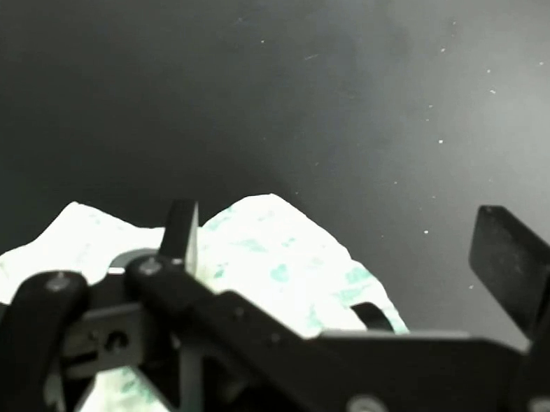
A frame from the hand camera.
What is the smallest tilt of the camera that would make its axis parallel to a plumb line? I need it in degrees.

16

